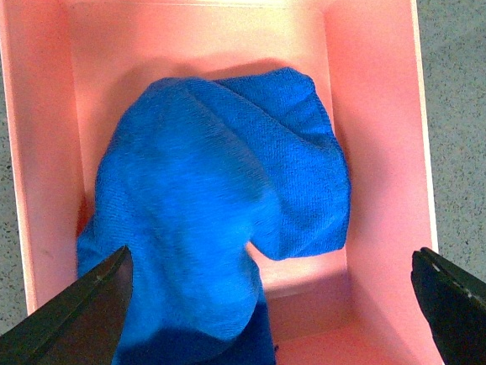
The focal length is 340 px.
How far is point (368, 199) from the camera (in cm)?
26.2
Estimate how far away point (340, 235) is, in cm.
27.3
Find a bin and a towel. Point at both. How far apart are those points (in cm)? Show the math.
Bin: pixel (86, 40), depth ≈ 26.0 cm
Towel: pixel (213, 166), depth ≈ 20.5 cm
Difference in the image plane ≈ 14.5 cm
Depth difference = 26.0 − 20.5 = 5.5 cm
Straight-line distance = √(difference in the image plane² + depth difference²) = √(14.5² + 5.5²) = 15.5 cm
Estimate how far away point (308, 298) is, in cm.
29.4
